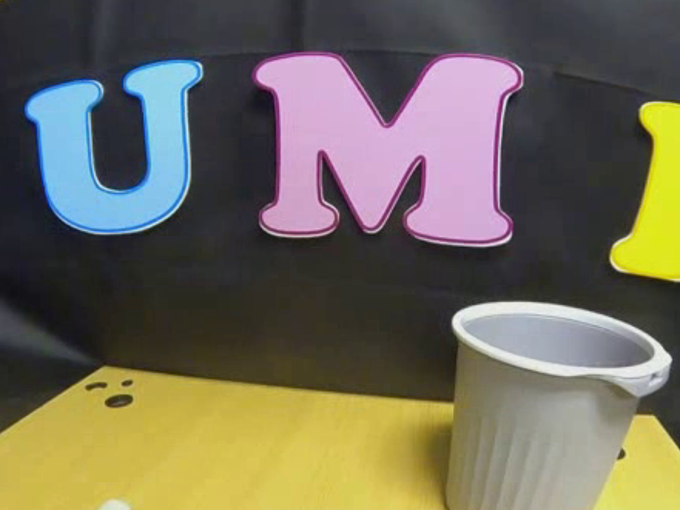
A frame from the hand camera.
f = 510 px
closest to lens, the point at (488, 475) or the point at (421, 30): the point at (488, 475)
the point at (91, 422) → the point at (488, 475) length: 24.0 inches
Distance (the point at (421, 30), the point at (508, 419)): 22.3 inches
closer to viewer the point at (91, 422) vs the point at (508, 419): the point at (508, 419)
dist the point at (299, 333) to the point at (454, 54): 20.9 inches
